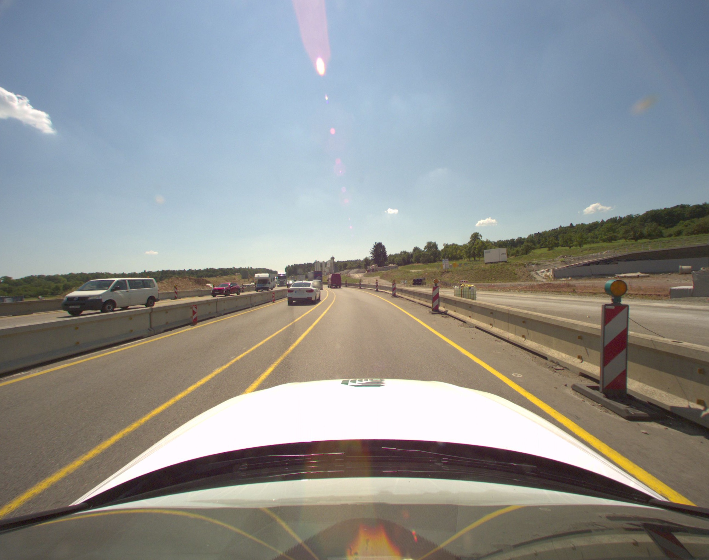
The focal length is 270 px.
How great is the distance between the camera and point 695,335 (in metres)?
7.83

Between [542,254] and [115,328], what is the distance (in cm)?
8901

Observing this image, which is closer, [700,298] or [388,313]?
[388,313]

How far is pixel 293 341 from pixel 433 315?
6427mm

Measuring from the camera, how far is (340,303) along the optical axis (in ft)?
55.5

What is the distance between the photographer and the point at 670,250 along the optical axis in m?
43.4

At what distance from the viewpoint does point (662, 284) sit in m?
28.7

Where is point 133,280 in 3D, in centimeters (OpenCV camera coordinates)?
(-1386, 16, 1630)

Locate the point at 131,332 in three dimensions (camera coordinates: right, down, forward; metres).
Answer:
(-6.05, 1.41, 7.02)

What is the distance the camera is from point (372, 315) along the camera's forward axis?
1096 centimetres

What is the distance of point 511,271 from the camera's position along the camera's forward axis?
5181 cm

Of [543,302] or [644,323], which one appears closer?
[644,323]

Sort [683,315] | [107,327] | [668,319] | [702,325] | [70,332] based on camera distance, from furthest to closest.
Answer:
1. [683,315]
2. [668,319]
3. [702,325]
4. [107,327]
5. [70,332]

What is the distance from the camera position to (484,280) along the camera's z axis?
5298 cm

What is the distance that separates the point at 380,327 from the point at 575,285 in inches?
1440

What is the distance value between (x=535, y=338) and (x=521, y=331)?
0.52 metres

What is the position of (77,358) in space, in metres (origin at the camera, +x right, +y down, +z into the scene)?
(-5.50, 1.55, 5.18)

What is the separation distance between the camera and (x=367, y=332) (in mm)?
7494

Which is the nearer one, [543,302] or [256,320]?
[256,320]

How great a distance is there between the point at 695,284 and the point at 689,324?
11532mm

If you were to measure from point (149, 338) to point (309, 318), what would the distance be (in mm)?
4936

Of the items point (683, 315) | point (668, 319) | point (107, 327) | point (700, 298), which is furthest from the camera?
point (700, 298)

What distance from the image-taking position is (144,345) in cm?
627
